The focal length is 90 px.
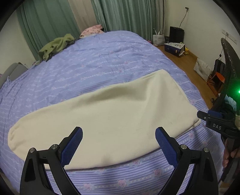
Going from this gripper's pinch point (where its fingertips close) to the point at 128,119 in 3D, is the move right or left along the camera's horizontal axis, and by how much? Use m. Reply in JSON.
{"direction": "right", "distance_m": 0.024}

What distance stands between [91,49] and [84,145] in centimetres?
63.9

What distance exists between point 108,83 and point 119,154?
241mm

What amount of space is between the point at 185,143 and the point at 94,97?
30.7 cm

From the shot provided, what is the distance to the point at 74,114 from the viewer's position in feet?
0.88

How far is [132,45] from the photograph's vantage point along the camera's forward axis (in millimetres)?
540

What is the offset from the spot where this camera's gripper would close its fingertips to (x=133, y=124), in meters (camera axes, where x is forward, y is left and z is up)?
(0.102, -0.037, -0.023)

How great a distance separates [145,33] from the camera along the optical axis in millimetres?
1595

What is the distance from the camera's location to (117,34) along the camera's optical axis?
827 millimetres

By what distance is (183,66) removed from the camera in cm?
117.1

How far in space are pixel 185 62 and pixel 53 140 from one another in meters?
1.91

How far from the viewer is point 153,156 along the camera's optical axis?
0.18 m

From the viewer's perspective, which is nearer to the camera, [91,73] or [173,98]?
[173,98]

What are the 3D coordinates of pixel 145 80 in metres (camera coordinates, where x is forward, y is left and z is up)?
(0.315, -0.094, 0.076)

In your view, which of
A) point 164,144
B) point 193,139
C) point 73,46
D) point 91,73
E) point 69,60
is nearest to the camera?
point 164,144

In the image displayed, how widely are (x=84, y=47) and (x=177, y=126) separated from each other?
84.5 cm

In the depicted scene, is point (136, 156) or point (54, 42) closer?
point (136, 156)

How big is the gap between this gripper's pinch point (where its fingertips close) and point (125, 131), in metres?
0.10

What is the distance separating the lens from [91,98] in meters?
0.29

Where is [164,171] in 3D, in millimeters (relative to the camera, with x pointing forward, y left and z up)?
(150, -107, -162)

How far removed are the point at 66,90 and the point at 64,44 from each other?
0.92 metres

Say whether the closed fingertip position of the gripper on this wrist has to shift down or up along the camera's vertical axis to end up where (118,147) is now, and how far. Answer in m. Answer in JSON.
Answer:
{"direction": "down", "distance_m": 0.073}

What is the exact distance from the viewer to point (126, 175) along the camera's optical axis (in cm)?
16.1

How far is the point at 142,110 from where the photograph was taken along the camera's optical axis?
25.3 centimetres

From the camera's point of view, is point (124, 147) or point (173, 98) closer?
point (124, 147)

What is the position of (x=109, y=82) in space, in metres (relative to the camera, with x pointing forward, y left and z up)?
(0.338, 0.036, 0.073)

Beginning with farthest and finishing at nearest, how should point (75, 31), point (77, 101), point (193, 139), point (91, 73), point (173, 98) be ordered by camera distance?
point (75, 31) > point (91, 73) > point (77, 101) > point (173, 98) > point (193, 139)
